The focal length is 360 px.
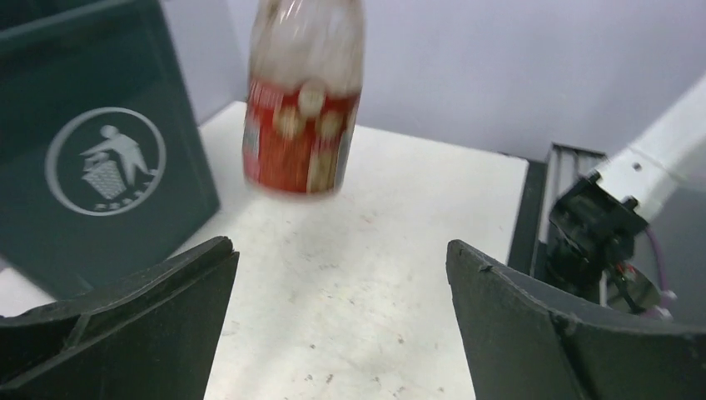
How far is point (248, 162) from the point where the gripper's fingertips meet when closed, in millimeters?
72

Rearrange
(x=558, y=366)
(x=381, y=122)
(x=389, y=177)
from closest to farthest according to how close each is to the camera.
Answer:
1. (x=558, y=366)
2. (x=389, y=177)
3. (x=381, y=122)

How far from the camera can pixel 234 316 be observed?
477 mm

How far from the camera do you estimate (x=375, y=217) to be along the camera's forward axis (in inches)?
23.30

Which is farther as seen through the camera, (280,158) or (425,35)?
(425,35)

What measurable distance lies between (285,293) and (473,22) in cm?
54.2

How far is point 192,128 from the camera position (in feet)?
1.639

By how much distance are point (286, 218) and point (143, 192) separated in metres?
0.216

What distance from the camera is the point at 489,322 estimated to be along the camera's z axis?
0.102 meters

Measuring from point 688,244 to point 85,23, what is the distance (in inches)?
31.32

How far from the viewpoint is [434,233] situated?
0.561m

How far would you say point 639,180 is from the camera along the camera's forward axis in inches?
14.69

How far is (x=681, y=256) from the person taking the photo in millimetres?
503

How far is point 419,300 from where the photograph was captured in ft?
1.571

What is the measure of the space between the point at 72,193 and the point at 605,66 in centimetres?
76.2

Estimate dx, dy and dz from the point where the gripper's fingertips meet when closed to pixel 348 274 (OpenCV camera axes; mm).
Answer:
(1, 83, 365)

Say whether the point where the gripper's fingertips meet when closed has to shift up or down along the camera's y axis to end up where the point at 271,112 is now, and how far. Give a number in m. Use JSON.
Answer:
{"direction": "up", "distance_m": 0.059}

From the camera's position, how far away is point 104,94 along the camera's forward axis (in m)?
0.377

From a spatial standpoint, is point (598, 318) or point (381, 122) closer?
point (598, 318)

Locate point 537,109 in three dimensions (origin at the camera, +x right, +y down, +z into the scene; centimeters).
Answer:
(34.4, -17.5, 66.0)

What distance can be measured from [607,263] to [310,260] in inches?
14.83

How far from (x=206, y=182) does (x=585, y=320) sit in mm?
567

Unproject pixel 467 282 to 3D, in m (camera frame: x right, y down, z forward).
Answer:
(0.040, 0.027, 0.122)

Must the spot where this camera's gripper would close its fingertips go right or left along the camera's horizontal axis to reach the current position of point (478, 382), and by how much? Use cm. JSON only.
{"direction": "right", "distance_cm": 4.4}

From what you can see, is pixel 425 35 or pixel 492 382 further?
pixel 425 35

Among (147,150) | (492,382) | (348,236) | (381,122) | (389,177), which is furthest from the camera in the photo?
(381,122)

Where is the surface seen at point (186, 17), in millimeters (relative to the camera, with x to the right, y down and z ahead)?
(-335, -380, 724)
